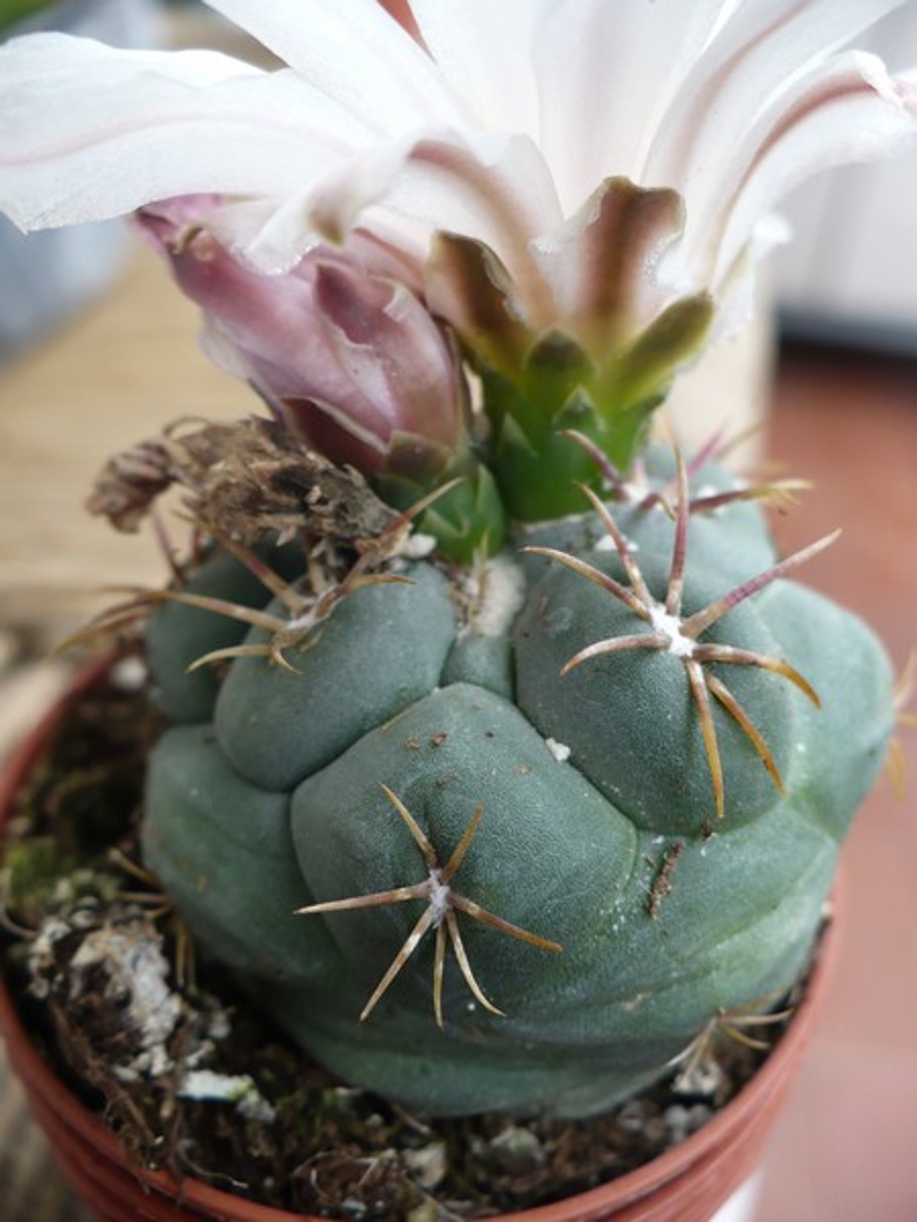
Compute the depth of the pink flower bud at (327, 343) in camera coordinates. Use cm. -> around 12.7 cm
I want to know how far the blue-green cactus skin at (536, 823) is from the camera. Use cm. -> around 11.9 cm
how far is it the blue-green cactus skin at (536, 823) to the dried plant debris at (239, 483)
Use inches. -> around 1.2 in
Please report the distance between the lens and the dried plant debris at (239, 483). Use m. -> around 0.126 m
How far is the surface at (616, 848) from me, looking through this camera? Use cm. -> around 12.1 cm
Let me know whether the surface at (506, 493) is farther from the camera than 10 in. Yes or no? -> no
